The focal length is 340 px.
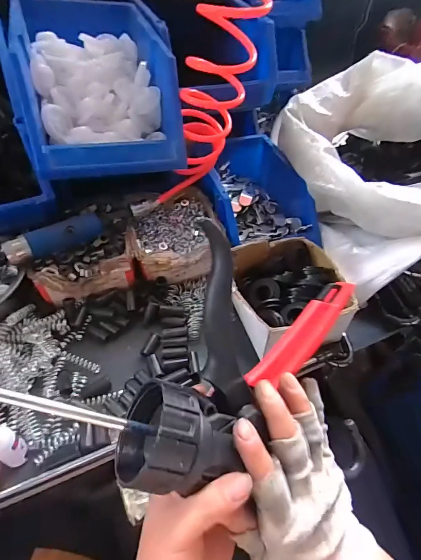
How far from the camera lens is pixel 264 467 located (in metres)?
0.218

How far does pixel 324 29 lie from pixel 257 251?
103.8cm

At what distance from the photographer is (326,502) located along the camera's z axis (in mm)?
238

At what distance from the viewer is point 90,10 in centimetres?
57.6

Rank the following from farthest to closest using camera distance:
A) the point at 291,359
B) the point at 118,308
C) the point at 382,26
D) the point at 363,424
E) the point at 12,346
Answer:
the point at 382,26 → the point at 363,424 → the point at 118,308 → the point at 12,346 → the point at 291,359

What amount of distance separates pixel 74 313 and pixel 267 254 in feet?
0.932

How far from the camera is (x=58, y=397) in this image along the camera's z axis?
399 mm

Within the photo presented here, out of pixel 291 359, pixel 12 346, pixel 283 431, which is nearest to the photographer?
pixel 283 431

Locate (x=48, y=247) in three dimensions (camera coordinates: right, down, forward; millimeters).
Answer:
(-229, -45, 483)

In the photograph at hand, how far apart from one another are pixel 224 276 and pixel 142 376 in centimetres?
23.5

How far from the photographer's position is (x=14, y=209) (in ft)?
1.580

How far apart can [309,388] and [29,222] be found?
45.2cm

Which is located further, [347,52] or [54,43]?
[347,52]

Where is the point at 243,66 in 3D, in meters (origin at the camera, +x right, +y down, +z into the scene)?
(0.045, -0.285, 0.454)

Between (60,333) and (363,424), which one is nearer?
(60,333)

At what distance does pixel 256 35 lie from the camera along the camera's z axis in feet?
1.950

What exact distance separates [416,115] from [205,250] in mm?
396

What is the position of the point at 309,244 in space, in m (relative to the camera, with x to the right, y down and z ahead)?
(0.147, -0.053, 0.501)

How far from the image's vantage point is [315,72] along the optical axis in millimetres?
1191

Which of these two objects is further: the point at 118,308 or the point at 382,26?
the point at 382,26

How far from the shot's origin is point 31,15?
0.560 meters

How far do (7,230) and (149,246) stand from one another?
20.7cm

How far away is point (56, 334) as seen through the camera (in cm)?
45.9
